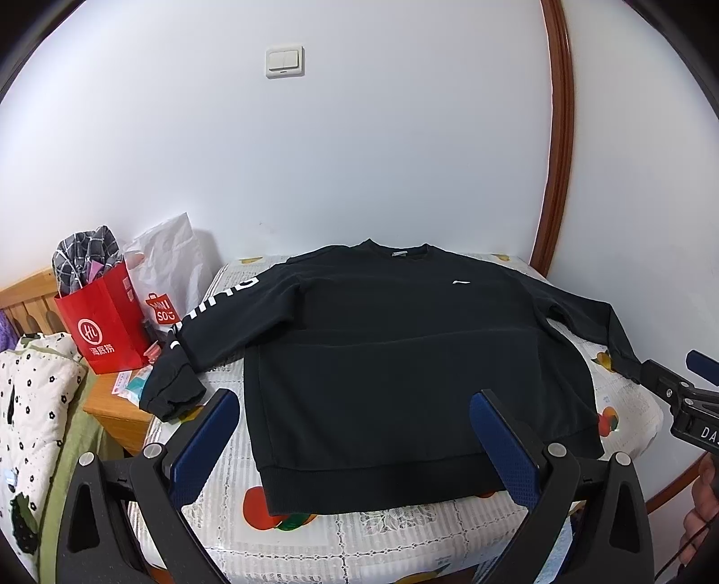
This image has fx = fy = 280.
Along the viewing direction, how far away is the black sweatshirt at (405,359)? 15 inches
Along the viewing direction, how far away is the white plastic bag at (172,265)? 22 inches
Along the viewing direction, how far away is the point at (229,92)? 17 inches
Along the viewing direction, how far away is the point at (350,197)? 25 inches
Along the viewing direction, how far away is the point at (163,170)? 20 inches
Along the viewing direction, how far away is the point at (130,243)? 18 inches
